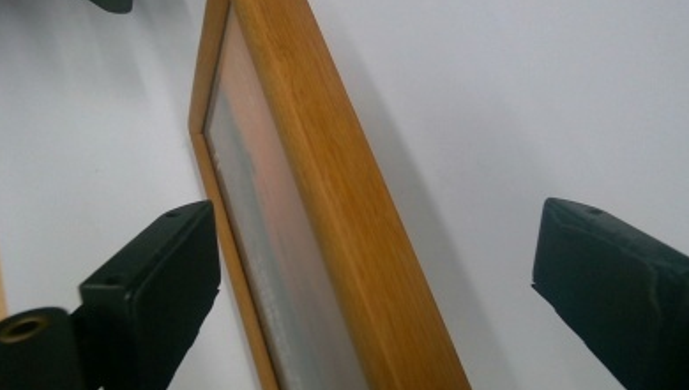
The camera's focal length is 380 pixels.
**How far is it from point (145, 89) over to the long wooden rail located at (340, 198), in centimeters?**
19.1 centimeters

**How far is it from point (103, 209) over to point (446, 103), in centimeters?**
20.4 centimeters

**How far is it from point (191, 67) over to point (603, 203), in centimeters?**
25.2 centimeters

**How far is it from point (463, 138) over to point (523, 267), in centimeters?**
7.8 centimeters

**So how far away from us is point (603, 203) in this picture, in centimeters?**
21.4 centimeters

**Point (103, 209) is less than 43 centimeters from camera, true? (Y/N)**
Y

